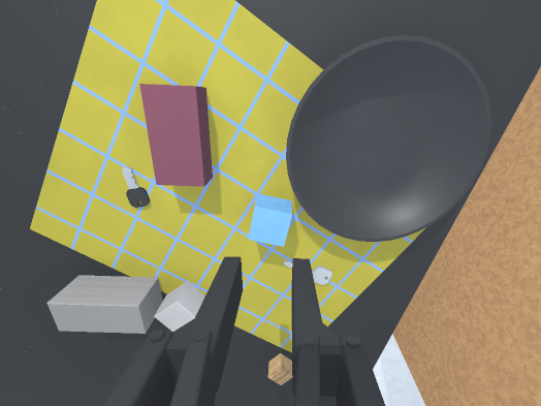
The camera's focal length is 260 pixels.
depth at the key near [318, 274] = 27.4 cm.
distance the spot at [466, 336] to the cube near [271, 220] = 63.7 cm.
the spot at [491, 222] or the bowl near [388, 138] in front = The bowl near [388, 138].
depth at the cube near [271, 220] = 22.3 cm.
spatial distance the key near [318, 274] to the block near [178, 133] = 18.9 cm.
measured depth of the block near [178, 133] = 20.7 cm.
